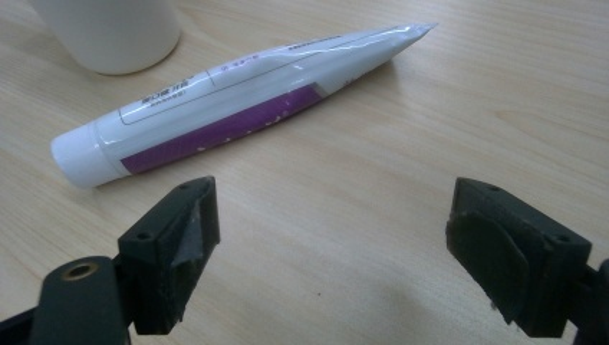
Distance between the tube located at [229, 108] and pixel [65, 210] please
9.3 centimetres
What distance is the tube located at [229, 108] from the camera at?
15.3 centimetres
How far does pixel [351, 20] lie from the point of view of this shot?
22.3 centimetres
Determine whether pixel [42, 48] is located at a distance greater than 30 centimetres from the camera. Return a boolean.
False
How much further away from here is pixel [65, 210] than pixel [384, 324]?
3.0 centimetres
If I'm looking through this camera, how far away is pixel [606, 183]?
14.8 centimetres
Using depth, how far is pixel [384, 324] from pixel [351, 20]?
19.6 centimetres
